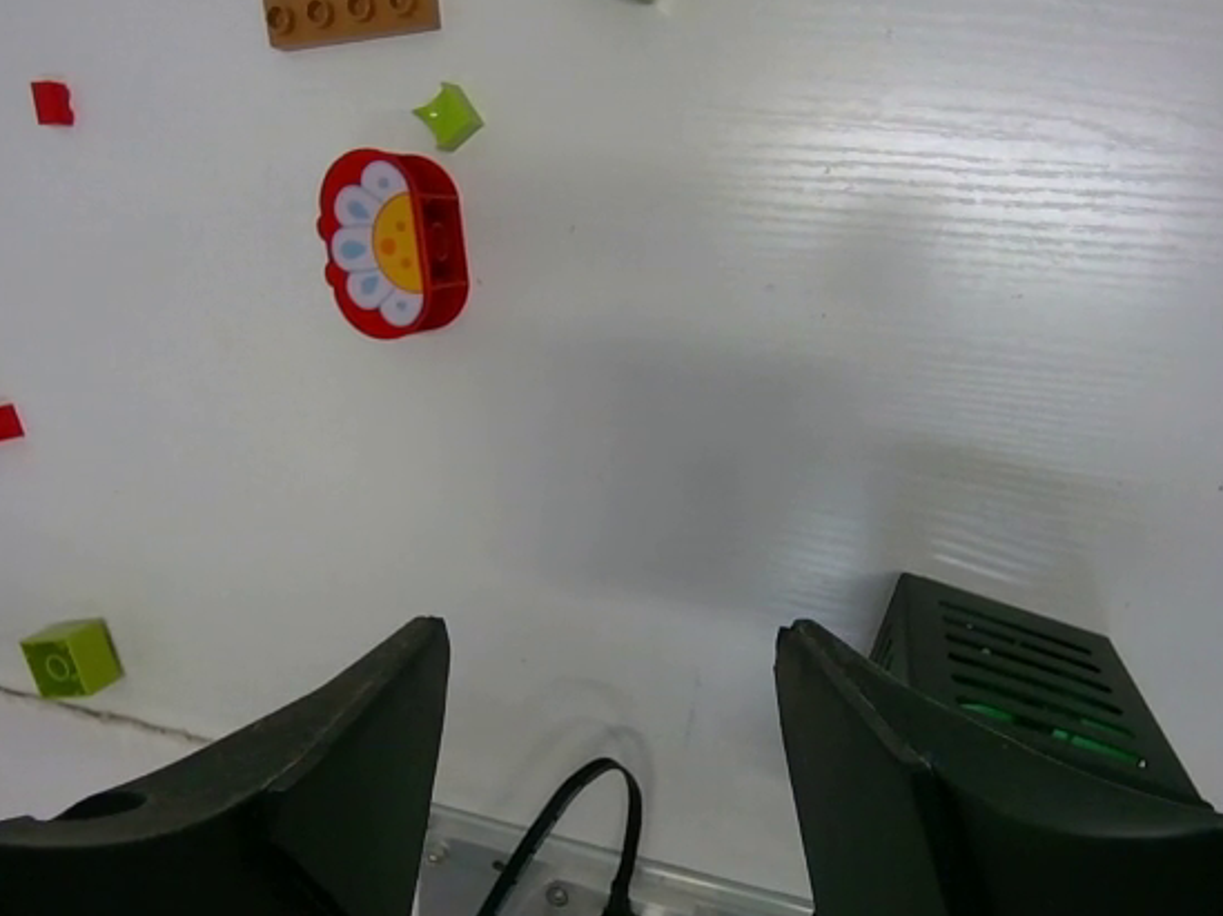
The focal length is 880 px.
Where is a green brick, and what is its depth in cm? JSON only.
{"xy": [72, 660], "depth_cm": 41.2}
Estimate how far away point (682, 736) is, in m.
0.360
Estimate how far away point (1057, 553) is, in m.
0.299
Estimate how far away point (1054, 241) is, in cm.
27.1
